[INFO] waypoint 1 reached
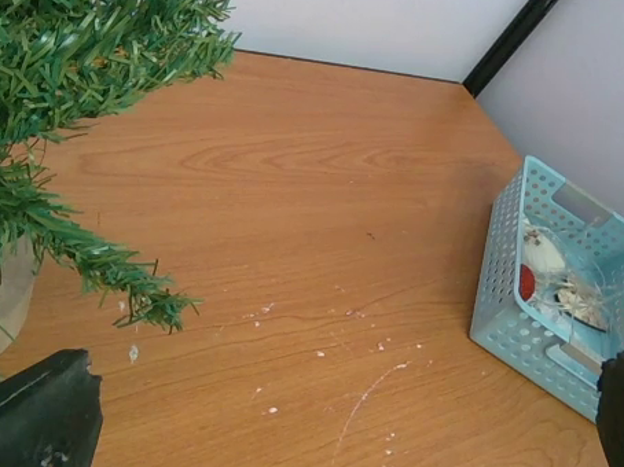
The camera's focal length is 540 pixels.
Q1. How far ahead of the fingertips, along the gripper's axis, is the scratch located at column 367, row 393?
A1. 264mm

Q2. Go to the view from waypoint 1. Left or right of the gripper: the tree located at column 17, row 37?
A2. Left

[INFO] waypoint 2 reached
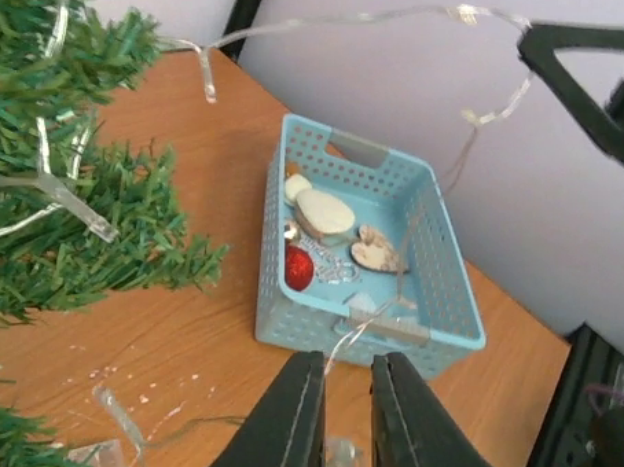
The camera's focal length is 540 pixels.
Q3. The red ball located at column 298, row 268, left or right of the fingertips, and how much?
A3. Left 48mm

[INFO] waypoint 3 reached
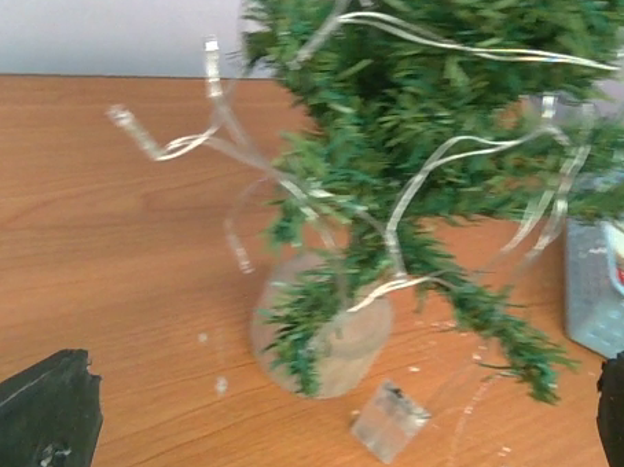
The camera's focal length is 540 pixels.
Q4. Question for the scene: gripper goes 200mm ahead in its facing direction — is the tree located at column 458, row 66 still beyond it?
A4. No

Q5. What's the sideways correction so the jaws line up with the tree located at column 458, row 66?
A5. Right 43mm

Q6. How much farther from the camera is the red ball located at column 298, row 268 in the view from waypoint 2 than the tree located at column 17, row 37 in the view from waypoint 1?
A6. 334mm

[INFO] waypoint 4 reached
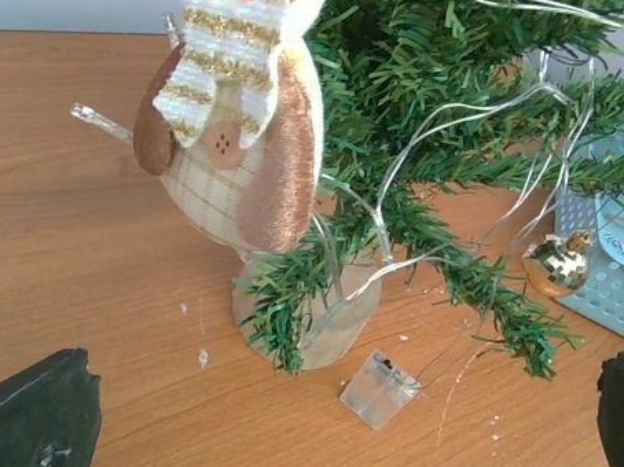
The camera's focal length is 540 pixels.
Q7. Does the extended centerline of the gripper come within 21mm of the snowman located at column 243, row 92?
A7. No

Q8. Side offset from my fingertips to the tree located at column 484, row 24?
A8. Right 51mm

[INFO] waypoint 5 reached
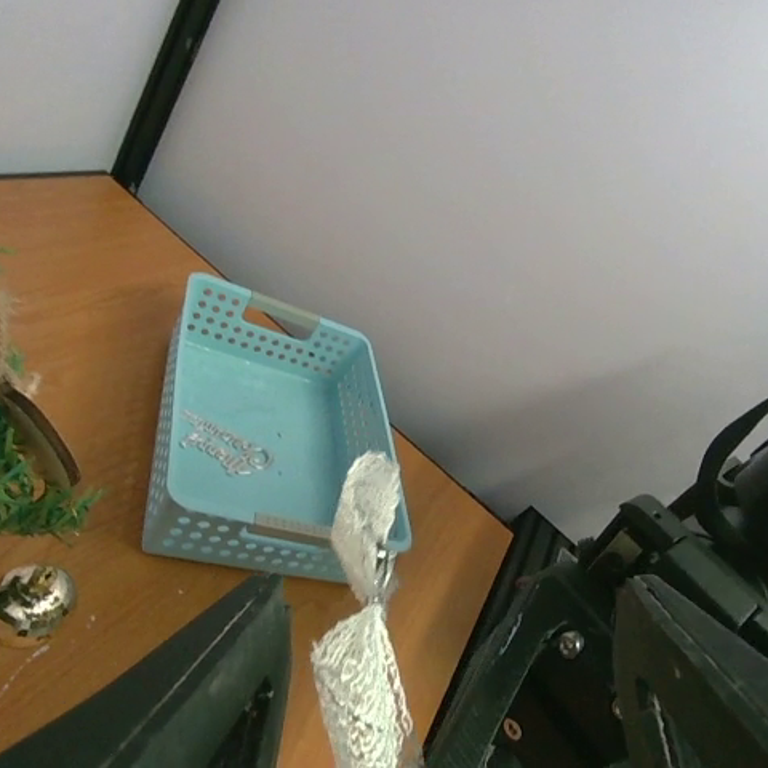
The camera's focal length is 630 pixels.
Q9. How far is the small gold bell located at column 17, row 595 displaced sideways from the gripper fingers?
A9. Left 192mm

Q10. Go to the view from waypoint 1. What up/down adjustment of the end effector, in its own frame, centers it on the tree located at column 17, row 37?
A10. Up 41mm

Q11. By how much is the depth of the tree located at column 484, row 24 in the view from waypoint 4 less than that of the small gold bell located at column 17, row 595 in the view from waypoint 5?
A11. 70mm

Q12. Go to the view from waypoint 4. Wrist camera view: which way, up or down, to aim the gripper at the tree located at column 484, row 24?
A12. Up

